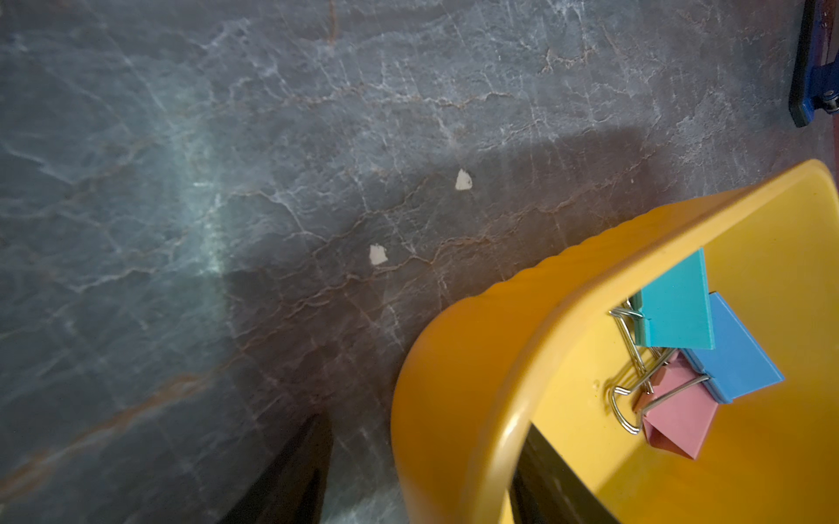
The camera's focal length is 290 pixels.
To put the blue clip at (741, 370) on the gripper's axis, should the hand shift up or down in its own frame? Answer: down
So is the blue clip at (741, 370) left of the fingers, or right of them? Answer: right
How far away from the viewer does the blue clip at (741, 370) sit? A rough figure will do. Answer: 17 cm
